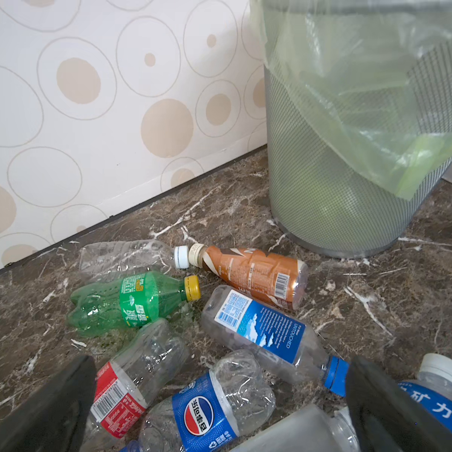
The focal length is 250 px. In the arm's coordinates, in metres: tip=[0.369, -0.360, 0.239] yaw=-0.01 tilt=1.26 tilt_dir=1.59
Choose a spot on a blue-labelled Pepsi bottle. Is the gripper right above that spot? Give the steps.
Blue-labelled Pepsi bottle: pixel (214, 407)
Spot straight below the gripper: (238, 450)
Gap right in the image ≈ -0.017 m
Gap up in the image ≈ 0.022 m
Image right, in the arm's axes = (cos(yaw), sin(yaw)) = (cos(-0.01), sin(-0.01)) = (1.000, -0.010)
Image up, in the arm's axes = (-sin(yaw), cos(yaw)) = (0.010, 1.000)
Move = gap right * image right + gap up * image up = -0.017 * (1.000, -0.010) + 0.022 * (0.010, 1.000) = (-0.017, 0.022) m
Target = tip + move = (0.369, -0.360) + (-0.017, 0.022) = (0.352, -0.338) m
Distance to move = sqrt((-0.017)^2 + 0.022^2) = 0.028 m
Lined up (within 0.02 m)? 0.028 >= 0.02, so no
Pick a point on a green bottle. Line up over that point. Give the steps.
Green bottle: pixel (131, 304)
Spot straight below the gripper: (238, 450)
Gap right in the image ≈ -0.118 m
Gap up in the image ≈ 0.123 m
Image right, in the arm's axes = (cos(yaw), sin(yaw)) = (cos(-0.01), sin(-0.01)) = (1.000, -0.010)
Image up, in the arm's axes = (-sin(yaw), cos(yaw)) = (0.010, 1.000)
Move = gap right * image right + gap up * image up = -0.118 * (1.000, -0.010) + 0.123 * (0.010, 1.000) = (-0.117, 0.124) m
Target = tip + move = (0.369, -0.360) + (-0.117, 0.124) = (0.252, -0.236) m
Distance to move = sqrt((-0.117)^2 + 0.124^2) = 0.170 m
Lined up before the move (within 0.02 m)? 0.170 >= 0.02, so no
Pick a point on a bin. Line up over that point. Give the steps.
Bin: pixel (331, 176)
Spot straight below the gripper: (238, 450)
Gap right in the image ≈ 0.125 m
Gap up in the image ≈ 0.210 m
Image right, in the arm's axes = (cos(yaw), sin(yaw)) = (cos(-0.01), sin(-0.01)) = (1.000, -0.010)
Image up, in the arm's axes = (-sin(yaw), cos(yaw)) = (0.010, 1.000)
Move = gap right * image right + gap up * image up = 0.125 * (1.000, -0.010) + 0.210 * (0.010, 1.000) = (0.127, 0.209) m
Target = tip + move = (0.369, -0.360) + (0.127, 0.209) = (0.496, -0.151) m
Distance to move = sqrt(0.127^2 + 0.209^2) = 0.245 m
Lined up before the move (within 0.02 m)? 0.245 >= 0.02, so no
